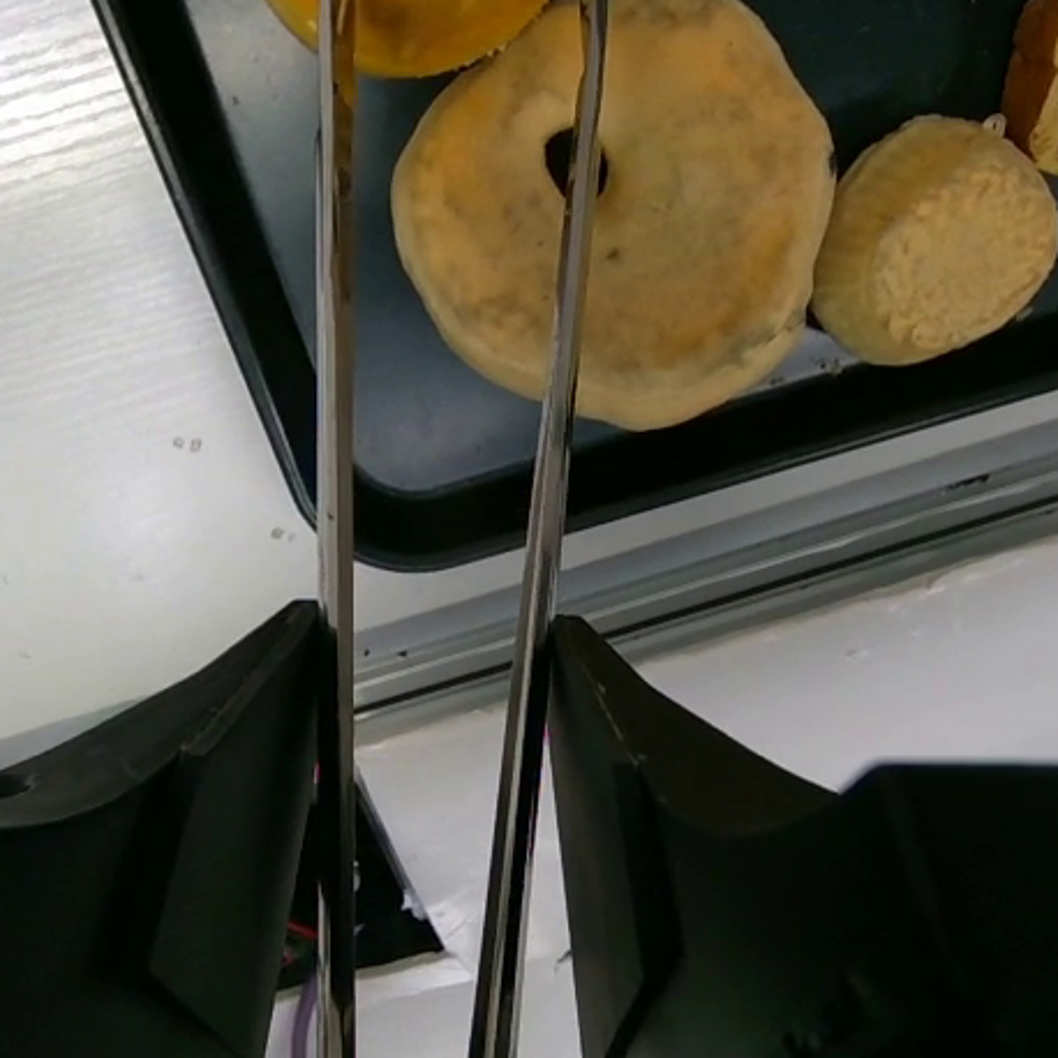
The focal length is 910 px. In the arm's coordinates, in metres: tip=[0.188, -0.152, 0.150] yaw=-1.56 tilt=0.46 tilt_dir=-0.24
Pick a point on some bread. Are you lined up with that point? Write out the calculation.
Bread: at (423, 3)
Going straight down, the gripper lands at: (393, 385)
Offset right in the image: about 0.008 m
Offset up in the image: about 0.099 m
Image right, in the arm's axes = (cos(yaw), sin(yaw)) = (cos(-1.56), sin(-1.56)) = (0.011, -1.000)
Image up, in the arm's axes = (-sin(yaw), cos(yaw)) = (1.000, 0.011)
Move = offset right * image right + offset up * image up = 0.008 * (0.011, -1.000) + 0.099 * (1.000, 0.011) = (0.099, -0.007) m
Target = tip + move = (0.188, -0.152) + (0.099, -0.007) = (0.287, -0.159) m
Length of the move = sqrt(0.099^2 + (-0.007)^2) = 0.099 m
Lined up (within 0.02 m)? 0.099 >= 0.02, so no
